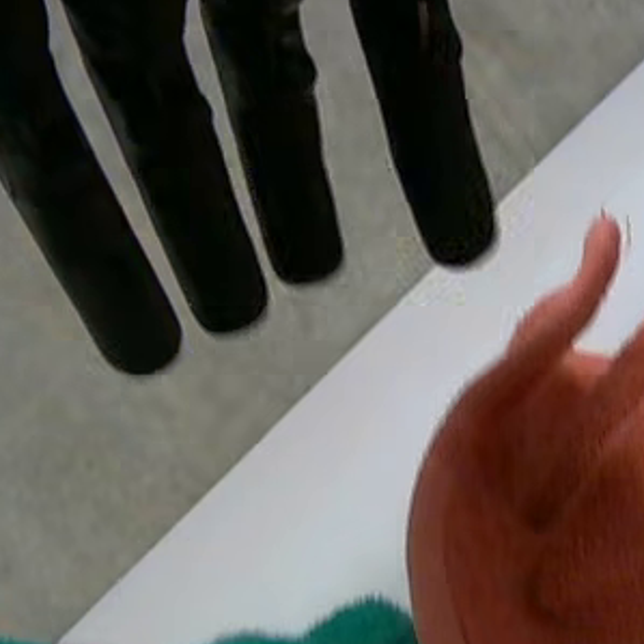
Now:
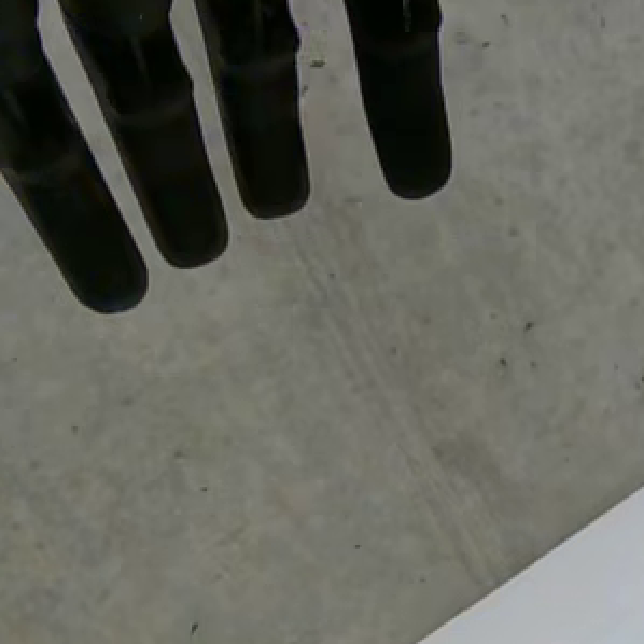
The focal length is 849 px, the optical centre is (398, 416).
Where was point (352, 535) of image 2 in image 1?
[371, 131]
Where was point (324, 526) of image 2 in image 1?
[338, 126]
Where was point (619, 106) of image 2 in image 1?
out of view
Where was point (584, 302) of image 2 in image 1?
out of view
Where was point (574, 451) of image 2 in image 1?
out of view
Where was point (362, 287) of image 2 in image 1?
out of view
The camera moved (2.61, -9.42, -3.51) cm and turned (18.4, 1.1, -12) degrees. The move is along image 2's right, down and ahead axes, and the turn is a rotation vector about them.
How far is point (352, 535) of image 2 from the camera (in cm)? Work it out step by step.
Match in image 1: (371, 131)
Lens distortion: small
With the camera's turn undone = (371, 131) rotated by (-18.4, -1.1, 12) degrees = (386, 411)
Shift in y = 411 - 535 = -124 px
Pixels from centre = 411 - 416 = -5 px
Depth = (focal length · move down - pixels from centre · move ahead) / shift = (849 · (-9.42) - (-5) · (-3.51)) / (-124) = (-7997.58 - 17.55) / (-124) = -8015.13 / (-124) = 64.6 cm
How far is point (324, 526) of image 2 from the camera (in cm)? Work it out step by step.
Match in image 1: (338, 126)
Lens distortion: small
With the camera's turn undone = (338, 126) rotated by (-18.4, -1.1, 12) degrees = (356, 400)
Shift in y = 400 - 526 = -126 px
Pixels from centre = 400 - 416 = -16 px
Depth = (focal length · move down - pixels from centre · move ahead) / shift = (849 · (-9.42) - (-16) · (-3.51)) / (-126) = (-7997.58 - 56.16) / (-126) = -8053.74 / (-126) = 63.9 cm
